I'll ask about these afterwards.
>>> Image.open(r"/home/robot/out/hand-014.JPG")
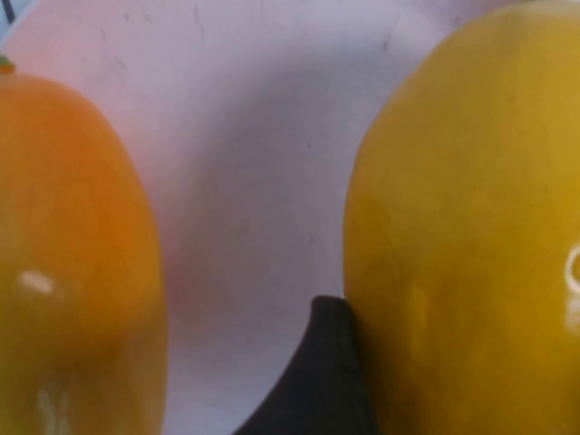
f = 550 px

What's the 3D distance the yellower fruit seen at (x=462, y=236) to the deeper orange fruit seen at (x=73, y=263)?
Roughly 0.075 m
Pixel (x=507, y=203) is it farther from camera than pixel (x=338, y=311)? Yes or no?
No
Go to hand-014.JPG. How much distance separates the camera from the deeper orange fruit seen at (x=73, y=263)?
Roughly 0.110 m
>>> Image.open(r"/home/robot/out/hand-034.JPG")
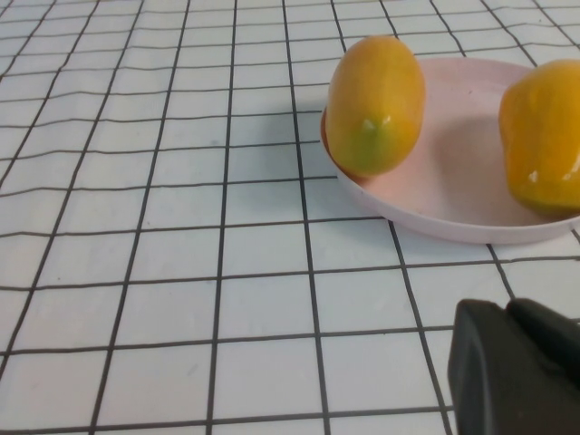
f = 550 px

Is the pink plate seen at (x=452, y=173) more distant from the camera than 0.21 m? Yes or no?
Yes
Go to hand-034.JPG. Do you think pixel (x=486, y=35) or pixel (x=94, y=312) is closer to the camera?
Pixel (x=94, y=312)
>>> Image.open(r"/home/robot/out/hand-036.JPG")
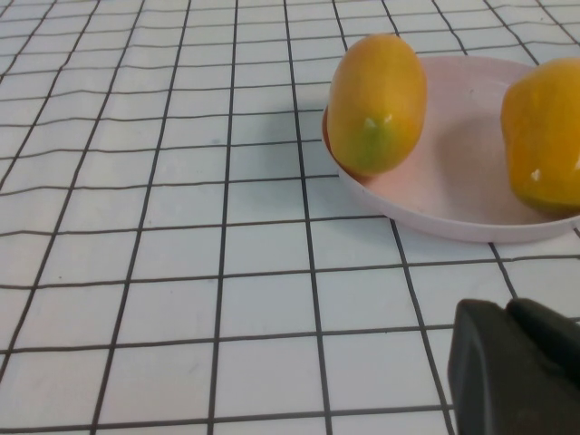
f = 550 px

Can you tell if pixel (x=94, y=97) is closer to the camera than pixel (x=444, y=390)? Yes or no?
No
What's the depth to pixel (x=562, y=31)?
Roughly 0.461 m
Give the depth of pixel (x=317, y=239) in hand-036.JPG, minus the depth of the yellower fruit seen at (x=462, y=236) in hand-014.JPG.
0.221 m
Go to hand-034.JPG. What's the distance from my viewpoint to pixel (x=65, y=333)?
Roughly 0.269 m
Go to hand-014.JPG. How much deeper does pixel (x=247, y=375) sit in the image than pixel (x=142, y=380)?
Roughly 0.047 m
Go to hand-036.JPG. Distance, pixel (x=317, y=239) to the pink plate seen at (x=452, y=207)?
Roughly 0.079 m
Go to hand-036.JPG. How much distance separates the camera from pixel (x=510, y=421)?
Roughly 0.068 m
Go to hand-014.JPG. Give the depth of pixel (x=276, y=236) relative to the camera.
Roughly 0.168 m
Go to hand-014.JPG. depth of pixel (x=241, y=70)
Roughly 0.163 m
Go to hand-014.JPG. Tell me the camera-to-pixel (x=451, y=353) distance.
Roughly 0.083 m
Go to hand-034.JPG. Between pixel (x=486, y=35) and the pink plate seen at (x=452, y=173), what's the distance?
Roughly 0.200 m
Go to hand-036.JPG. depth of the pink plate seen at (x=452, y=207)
Roughly 0.310 m
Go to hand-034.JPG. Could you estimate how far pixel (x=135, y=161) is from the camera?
Roughly 0.371 m
